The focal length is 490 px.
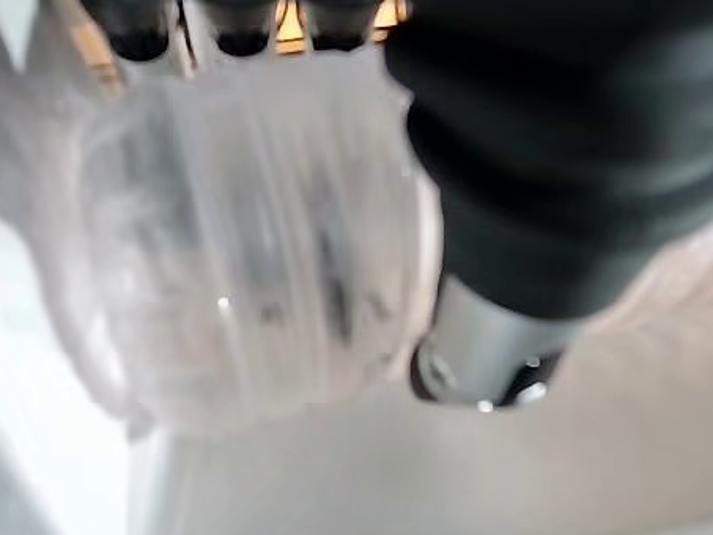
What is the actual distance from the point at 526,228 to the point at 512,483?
4.81 inches

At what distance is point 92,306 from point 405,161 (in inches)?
3.66

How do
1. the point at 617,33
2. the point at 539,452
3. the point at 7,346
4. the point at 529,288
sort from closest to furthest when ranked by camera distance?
the point at 617,33 → the point at 529,288 → the point at 7,346 → the point at 539,452

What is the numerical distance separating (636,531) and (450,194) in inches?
5.35

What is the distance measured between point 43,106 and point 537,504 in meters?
0.186

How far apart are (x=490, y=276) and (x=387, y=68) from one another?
33 millimetres

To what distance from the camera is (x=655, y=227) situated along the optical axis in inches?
2.52

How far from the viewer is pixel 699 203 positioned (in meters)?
0.064

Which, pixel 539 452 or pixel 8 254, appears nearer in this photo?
pixel 8 254

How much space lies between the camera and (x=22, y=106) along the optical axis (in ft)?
0.416

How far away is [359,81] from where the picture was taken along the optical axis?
0.122 m

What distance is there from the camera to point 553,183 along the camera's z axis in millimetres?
64

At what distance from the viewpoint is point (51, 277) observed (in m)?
0.130

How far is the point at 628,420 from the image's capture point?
17.5 cm

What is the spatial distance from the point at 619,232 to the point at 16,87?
14.0 cm

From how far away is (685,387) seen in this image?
183 millimetres

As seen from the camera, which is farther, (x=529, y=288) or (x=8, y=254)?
(x=8, y=254)

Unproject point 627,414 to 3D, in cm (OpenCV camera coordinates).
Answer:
(9.4, 5.2, 17.7)

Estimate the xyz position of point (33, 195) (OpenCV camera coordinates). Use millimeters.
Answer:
(-83, -18, 125)

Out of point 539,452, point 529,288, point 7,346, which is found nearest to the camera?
point 529,288

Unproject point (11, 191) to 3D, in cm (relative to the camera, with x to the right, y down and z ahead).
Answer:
(-8.4, -1.9, 11.8)

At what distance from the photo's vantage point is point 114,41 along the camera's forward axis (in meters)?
0.109

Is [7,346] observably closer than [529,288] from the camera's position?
No
